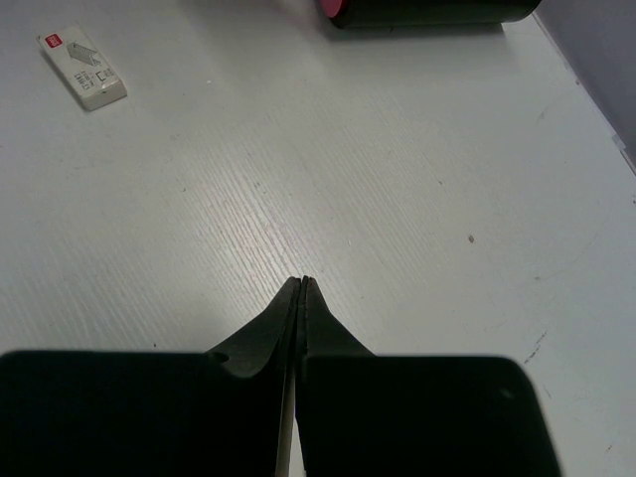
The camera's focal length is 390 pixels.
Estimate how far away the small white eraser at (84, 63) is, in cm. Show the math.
Actual span ≈ 2.9 cm
Endpoints: (64, 78), (99, 53)
Span in pixels = √((99 - 64)² + (78 - 53)²) = 43 px
Distance = focal length · actual span / span in pixels = 390 · 2.9 / 43 = 26.3 cm
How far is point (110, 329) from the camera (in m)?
0.25
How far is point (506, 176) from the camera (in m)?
0.36
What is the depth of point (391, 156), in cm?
33.0
